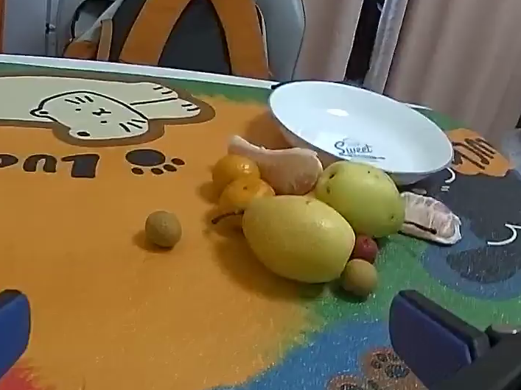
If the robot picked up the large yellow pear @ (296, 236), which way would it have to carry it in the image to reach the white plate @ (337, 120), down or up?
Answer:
up
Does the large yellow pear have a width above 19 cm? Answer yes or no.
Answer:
No
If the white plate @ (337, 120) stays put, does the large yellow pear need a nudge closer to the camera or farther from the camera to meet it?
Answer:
farther
